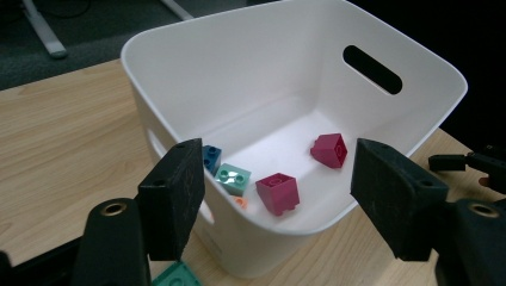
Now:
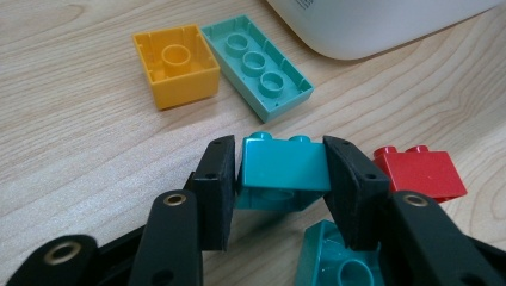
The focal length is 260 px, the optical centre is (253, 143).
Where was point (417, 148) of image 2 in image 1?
out of view
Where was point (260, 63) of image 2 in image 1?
out of view
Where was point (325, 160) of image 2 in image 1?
out of view
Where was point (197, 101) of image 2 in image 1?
out of view
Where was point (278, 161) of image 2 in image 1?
out of view
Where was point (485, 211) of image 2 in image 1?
out of view
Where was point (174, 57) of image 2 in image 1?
out of view
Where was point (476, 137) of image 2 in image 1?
out of view
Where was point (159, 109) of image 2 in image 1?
out of view
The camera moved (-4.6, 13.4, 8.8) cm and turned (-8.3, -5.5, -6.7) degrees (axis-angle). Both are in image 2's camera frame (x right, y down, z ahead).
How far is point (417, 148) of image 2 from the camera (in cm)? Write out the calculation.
Match in image 1: out of view, so can't triangulate
Depth by eye ≈ 11.0 cm
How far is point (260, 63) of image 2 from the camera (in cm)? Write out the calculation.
Match in image 1: out of view, so can't triangulate
Depth by eye ≈ 14.4 cm
